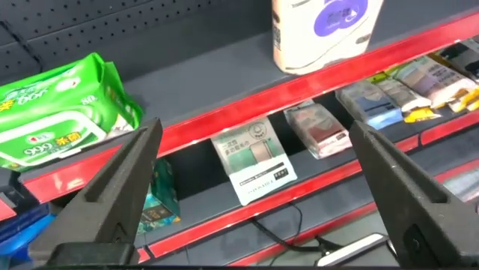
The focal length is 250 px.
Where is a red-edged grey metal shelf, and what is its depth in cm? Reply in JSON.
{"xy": [224, 112], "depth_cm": 37.0}
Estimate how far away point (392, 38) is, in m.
0.394
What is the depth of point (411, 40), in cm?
40.4
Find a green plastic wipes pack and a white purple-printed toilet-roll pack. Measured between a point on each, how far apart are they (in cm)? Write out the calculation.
Green plastic wipes pack: pixel (60, 112), depth: about 27.9 cm
White purple-printed toilet-roll pack: pixel (325, 30), depth: about 33.3 cm
Offset in the image plane: about 34.0 cm
Depth offset = 33.3 - 27.9 = 5.4 cm
Straight-line distance = sqrt(offset in the image plane^2 + depth offset^2) = sqrt(34.0^2 + 5.4^2) = 34.4 cm
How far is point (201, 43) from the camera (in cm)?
46.8
